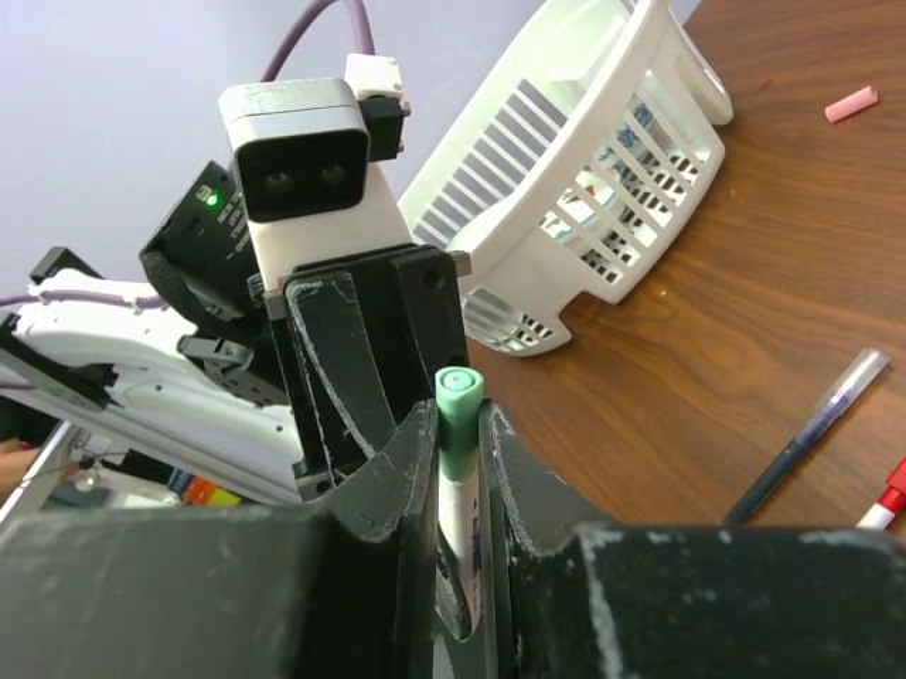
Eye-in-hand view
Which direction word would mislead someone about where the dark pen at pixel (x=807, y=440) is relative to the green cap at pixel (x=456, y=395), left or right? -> Left
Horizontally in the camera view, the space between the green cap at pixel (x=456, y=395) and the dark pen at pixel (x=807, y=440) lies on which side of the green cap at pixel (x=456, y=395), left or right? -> Right
